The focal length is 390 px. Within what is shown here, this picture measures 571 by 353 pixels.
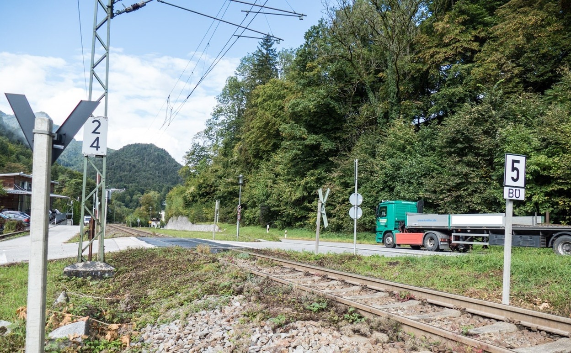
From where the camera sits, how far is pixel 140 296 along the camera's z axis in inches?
301

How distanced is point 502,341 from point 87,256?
13137 millimetres

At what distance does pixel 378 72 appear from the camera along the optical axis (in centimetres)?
3425

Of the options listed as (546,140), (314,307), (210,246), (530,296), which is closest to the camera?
(314,307)

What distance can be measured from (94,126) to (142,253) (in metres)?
6.00

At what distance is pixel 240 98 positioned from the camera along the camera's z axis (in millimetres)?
59688

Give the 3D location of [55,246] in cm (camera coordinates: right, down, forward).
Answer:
(-1032, 316, 1734)

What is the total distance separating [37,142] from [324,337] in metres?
3.85

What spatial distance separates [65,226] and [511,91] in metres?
46.9

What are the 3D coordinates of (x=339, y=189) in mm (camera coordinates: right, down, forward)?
(4655, 1144, 33344)

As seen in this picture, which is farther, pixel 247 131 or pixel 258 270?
pixel 247 131

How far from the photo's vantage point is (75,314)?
610 centimetres

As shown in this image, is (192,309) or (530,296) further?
(530,296)

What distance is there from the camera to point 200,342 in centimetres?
514

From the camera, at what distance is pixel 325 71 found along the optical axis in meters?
36.3

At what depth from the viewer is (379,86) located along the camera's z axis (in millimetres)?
34125

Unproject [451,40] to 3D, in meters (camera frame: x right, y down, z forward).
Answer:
(11.98, -9.81, 27.81)

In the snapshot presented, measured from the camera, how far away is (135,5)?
35.3 ft

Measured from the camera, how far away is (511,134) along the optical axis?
2128 cm

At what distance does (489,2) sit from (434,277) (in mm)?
27114

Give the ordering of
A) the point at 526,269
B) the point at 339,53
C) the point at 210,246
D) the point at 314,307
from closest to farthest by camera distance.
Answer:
the point at 314,307, the point at 526,269, the point at 210,246, the point at 339,53

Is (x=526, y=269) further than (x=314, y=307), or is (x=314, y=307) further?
(x=526, y=269)

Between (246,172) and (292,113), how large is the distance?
51.4 feet
